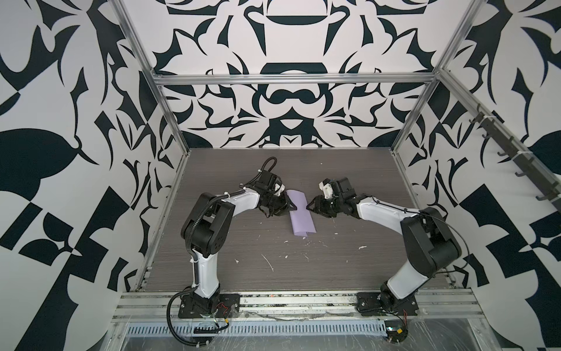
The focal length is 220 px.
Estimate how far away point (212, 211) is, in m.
0.572
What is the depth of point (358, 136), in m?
1.236
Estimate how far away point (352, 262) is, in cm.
85.5
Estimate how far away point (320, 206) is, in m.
0.829
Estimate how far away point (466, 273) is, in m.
0.813
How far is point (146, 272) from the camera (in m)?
0.849
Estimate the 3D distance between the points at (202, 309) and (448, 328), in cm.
78.9
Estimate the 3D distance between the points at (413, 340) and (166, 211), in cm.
107.6
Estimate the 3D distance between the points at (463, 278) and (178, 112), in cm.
140.2
